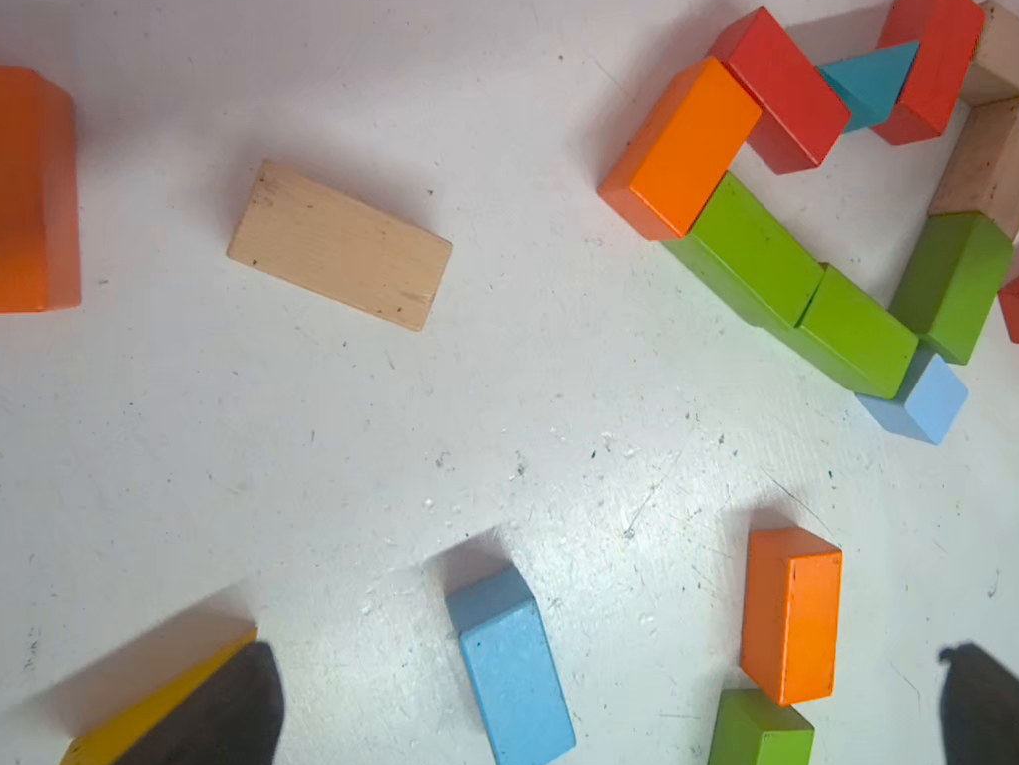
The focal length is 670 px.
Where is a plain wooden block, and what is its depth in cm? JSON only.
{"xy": [313, 235], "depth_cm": 20.0}
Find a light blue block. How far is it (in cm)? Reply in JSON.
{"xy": [493, 609], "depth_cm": 23.2}
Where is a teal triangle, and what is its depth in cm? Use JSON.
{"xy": [866, 77], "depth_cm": 27.7}
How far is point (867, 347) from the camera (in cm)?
28.3
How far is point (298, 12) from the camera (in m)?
0.222
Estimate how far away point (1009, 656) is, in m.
0.366
